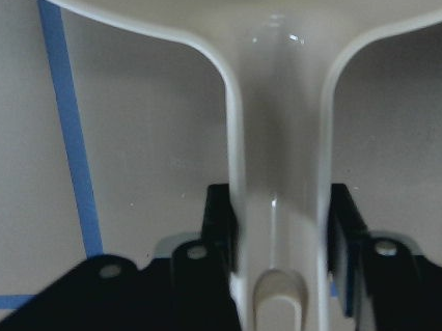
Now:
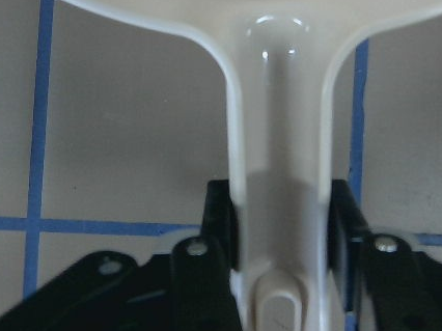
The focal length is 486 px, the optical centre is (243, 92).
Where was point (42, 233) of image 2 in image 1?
hidden
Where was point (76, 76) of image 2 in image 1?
[119, 111]
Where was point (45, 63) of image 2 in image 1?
[68, 98]
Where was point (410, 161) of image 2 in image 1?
out of view
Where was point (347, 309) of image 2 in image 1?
on the gripper
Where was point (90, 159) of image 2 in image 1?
[162, 218]
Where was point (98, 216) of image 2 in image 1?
hidden
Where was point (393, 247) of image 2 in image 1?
on the gripper
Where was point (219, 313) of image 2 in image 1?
on the gripper
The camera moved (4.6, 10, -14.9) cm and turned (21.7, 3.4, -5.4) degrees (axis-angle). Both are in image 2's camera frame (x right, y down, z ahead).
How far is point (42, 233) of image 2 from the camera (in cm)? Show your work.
Match in image 1: hidden, so can't triangulate
Depth by eye ≈ 35.4 cm
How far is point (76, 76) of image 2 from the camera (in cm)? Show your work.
Match in image 1: (119, 111)
Lens distortion: small
Corrected for the turn = (119, 111) rotated by (-21.7, -3.4, 5.4) degrees = (64, 294)
Disparity in y = 294 − 76 = 218 px
Pixels from centre = 294 − 92 = 202 px
Depth = (focal length × move down − pixels from centre × move ahead) / disparity = (486 × 10 − 202 × (-14.9)) / 218 = (4860 − (-3009.8)) / 218 = 7869.8 / 218 = 36.1 cm
